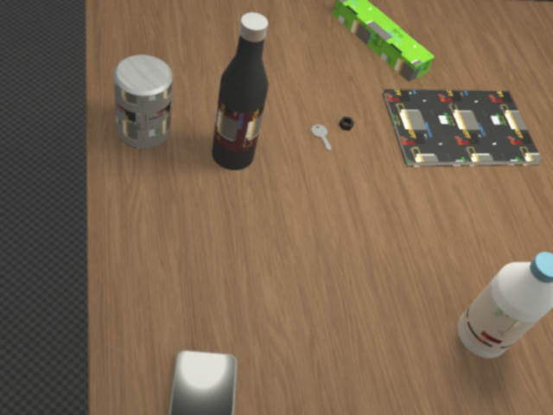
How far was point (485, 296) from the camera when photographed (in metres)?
0.742

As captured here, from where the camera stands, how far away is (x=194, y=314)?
2.502 ft

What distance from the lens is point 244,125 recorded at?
0.826 m

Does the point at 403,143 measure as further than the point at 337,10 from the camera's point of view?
No

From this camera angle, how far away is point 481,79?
1099mm

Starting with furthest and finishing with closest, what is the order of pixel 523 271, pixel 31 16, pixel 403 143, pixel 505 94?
pixel 31 16, pixel 505 94, pixel 403 143, pixel 523 271

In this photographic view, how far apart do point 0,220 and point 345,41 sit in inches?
48.28

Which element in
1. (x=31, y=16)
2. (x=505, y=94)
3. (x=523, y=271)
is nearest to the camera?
(x=523, y=271)

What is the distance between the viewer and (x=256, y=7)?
111.6 centimetres

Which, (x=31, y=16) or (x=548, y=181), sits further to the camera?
(x=31, y=16)

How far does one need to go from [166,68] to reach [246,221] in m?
0.223

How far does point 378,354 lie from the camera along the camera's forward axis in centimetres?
77.0

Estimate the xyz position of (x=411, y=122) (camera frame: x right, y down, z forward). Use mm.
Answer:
(207, -130, 994)

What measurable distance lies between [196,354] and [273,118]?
0.393 m

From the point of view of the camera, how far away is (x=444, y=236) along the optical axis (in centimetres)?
89.0

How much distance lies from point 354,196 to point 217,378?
0.329 m

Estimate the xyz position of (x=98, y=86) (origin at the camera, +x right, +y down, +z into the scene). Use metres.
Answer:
(-0.260, -0.178, 0.950)

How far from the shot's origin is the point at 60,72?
7.331 ft

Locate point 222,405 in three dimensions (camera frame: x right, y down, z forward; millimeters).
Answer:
(-58, 212, 697)

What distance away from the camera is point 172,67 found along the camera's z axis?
99.8 cm

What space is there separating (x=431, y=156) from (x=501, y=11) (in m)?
0.443

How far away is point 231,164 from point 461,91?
421mm

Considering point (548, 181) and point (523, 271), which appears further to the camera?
point (548, 181)
